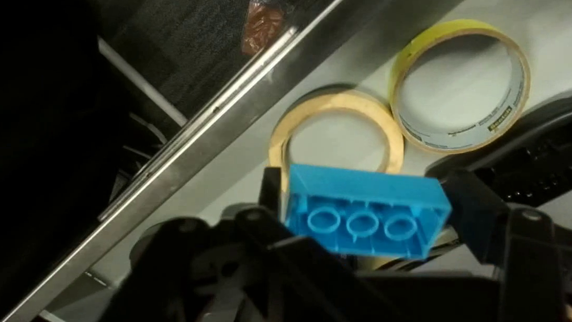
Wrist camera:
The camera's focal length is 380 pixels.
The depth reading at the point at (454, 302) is 84 mm.
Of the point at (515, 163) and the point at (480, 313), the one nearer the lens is the point at (480, 313).
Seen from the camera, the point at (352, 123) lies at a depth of 286 mm.
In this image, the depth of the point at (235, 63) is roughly 1110 mm.
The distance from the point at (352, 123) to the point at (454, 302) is 211 mm.
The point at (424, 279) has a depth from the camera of 91 mm.
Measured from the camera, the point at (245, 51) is 1081 mm away.
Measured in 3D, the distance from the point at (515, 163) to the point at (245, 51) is 910 mm.
